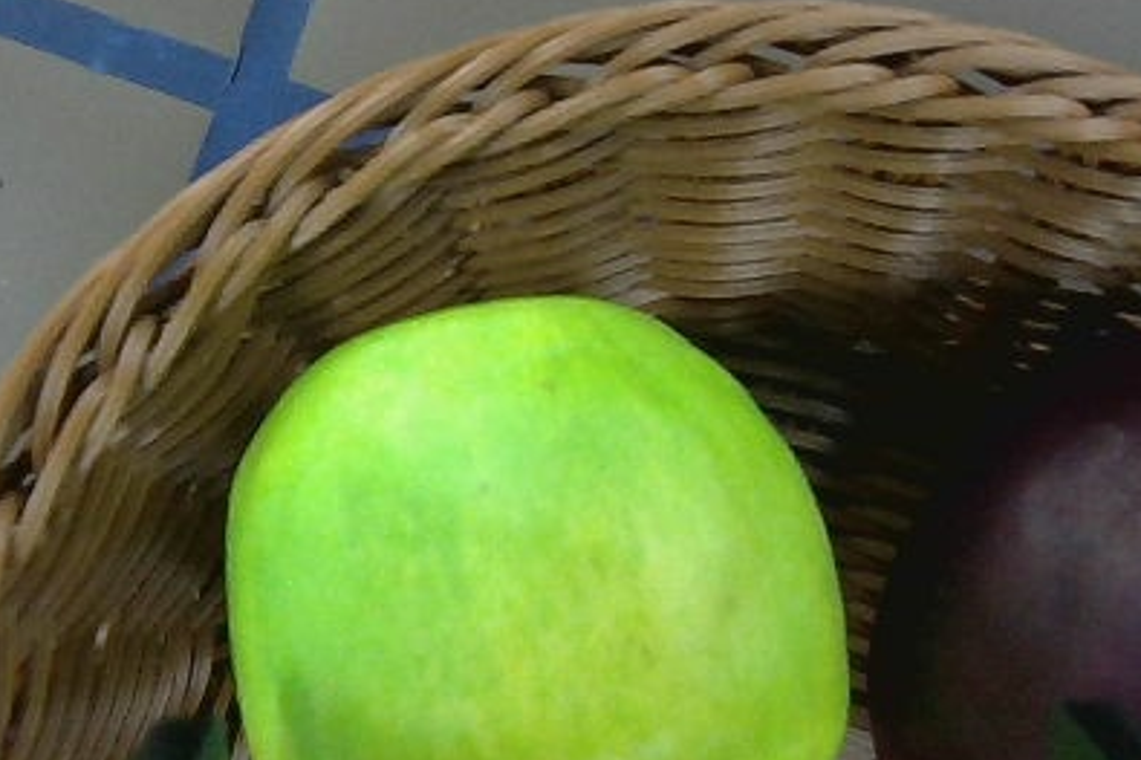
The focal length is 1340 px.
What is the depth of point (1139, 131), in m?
0.18
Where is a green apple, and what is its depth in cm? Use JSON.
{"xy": [538, 611], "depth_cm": 15.6}
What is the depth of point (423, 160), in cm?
17.4
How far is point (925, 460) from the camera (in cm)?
23.1
